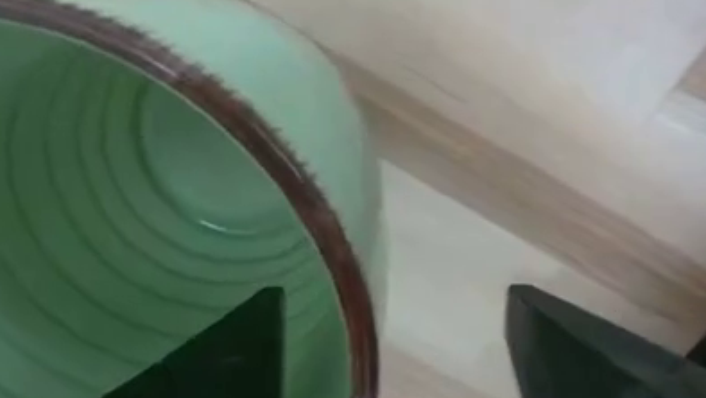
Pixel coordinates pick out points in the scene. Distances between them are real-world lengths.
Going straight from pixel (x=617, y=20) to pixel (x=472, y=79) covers 38 mm.
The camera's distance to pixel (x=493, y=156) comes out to 164 mm.
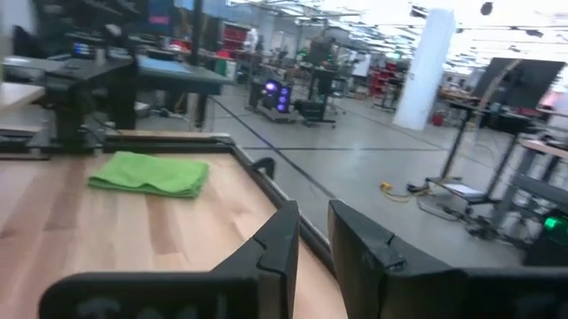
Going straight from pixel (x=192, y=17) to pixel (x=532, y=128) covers 2841 mm.
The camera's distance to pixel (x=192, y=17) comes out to 1389 mm.
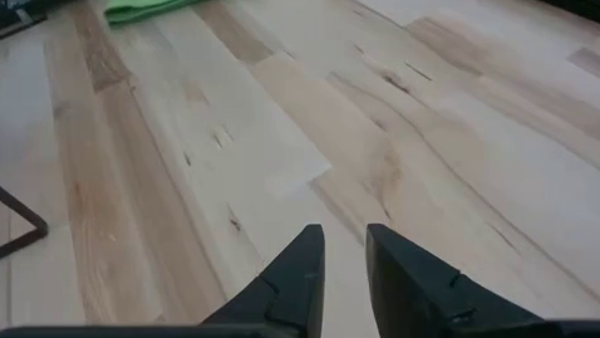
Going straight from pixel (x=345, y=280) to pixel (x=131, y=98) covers 273 mm.
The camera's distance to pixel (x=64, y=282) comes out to 261 mm.
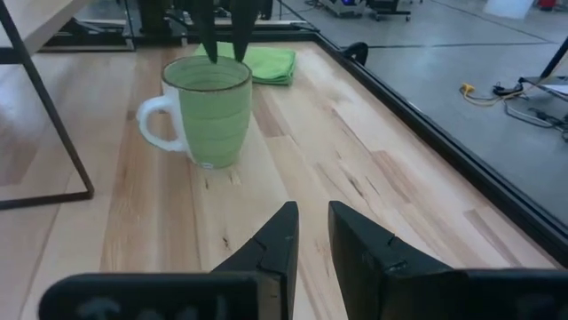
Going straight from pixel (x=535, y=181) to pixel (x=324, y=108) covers 1978 mm.
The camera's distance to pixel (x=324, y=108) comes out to 463 mm.
